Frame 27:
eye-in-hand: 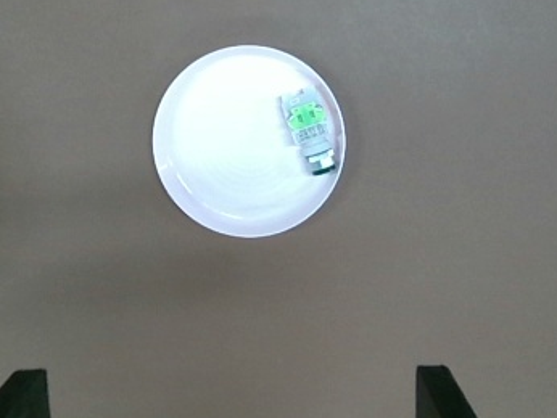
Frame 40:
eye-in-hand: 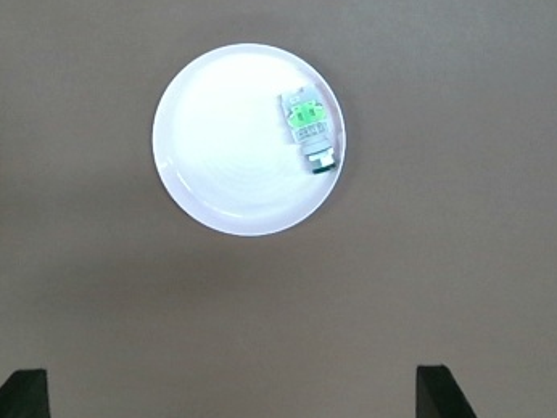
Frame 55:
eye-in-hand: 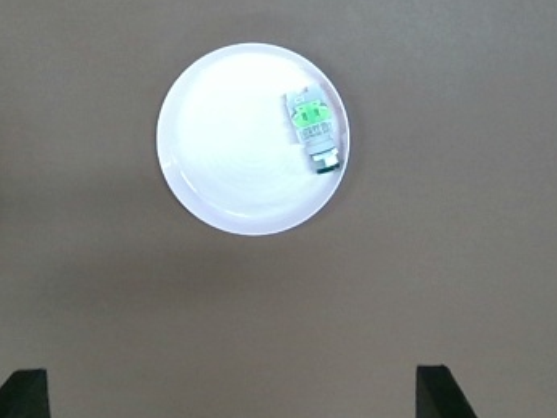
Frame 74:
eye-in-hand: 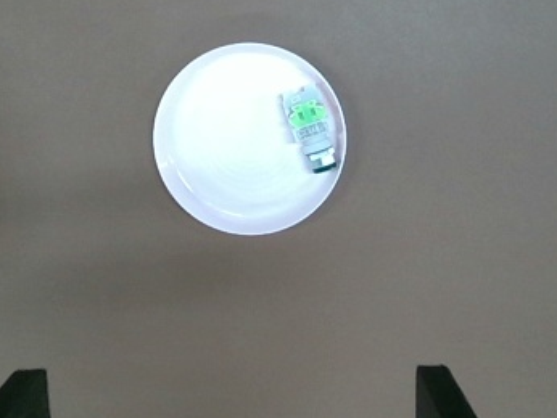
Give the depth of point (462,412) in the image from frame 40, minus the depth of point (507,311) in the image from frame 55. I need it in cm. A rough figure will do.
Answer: -51 cm
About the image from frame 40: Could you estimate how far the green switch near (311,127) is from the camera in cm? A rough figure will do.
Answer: ~58 cm
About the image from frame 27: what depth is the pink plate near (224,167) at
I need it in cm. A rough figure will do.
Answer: ~61 cm
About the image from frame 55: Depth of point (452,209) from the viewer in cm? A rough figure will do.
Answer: ~62 cm
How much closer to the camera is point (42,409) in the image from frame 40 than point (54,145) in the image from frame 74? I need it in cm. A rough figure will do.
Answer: 47 cm
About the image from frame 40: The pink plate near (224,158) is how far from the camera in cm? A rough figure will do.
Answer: ~61 cm
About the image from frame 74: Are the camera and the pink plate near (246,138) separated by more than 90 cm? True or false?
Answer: false
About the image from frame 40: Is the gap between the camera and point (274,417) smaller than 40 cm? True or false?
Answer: false
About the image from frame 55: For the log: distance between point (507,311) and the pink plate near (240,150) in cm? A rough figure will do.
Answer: ~31 cm
